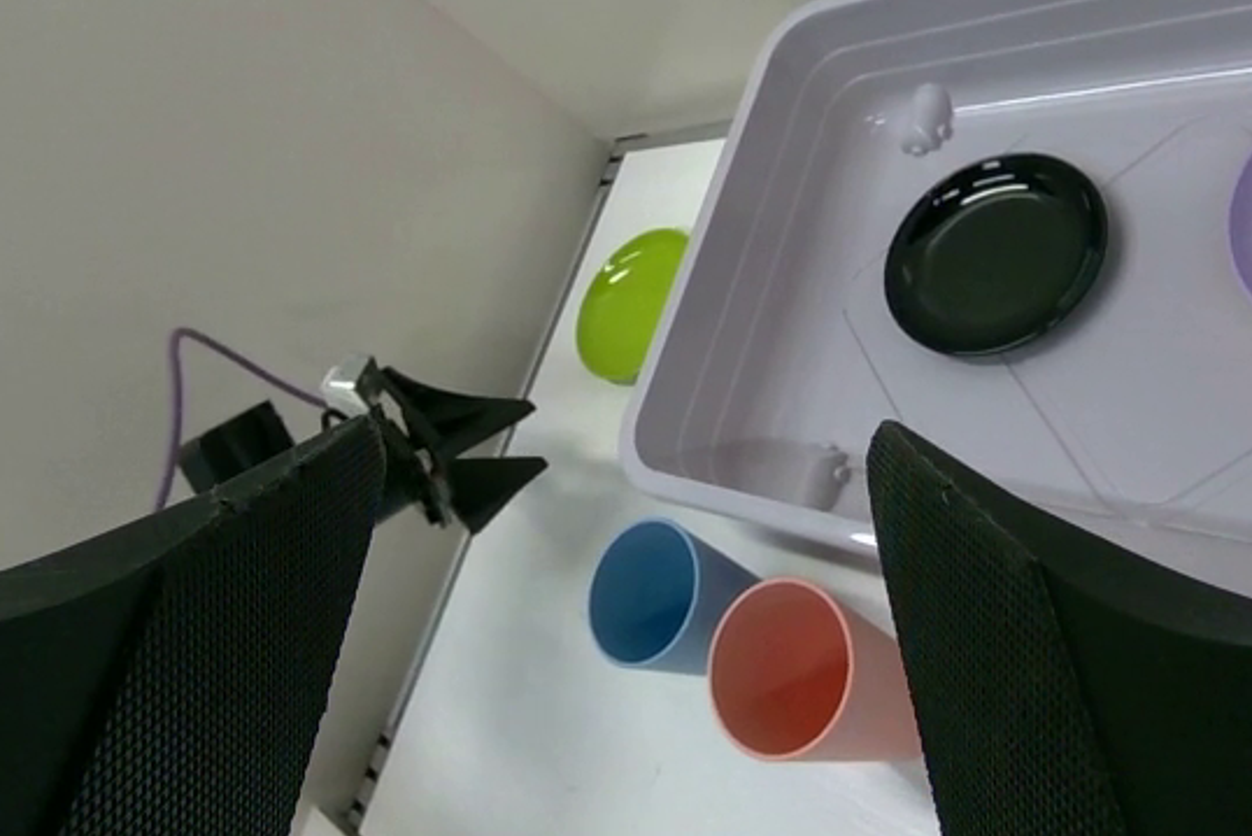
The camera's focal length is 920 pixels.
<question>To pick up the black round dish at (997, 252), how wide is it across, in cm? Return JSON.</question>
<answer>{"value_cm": 14.7}</answer>
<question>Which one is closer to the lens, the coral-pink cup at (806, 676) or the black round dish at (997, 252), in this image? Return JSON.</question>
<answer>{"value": "coral-pink cup"}</answer>
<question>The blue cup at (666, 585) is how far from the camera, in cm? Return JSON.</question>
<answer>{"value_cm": 57.7}</answer>
